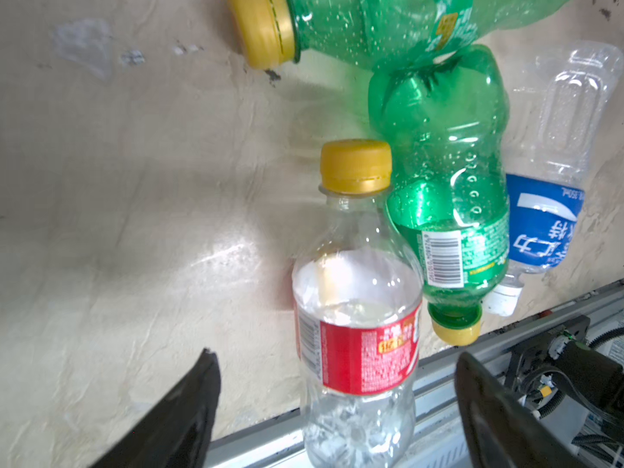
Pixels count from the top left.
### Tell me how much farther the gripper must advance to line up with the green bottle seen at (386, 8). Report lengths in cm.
5.5 centimeters along the approach axis.

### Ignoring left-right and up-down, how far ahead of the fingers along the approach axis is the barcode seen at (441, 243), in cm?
It's 5.1 centimeters.

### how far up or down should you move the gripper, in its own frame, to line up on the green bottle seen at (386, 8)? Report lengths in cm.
It's 9.8 centimeters up.

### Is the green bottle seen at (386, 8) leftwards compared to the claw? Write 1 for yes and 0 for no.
0

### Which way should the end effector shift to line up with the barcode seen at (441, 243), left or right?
My answer: right.

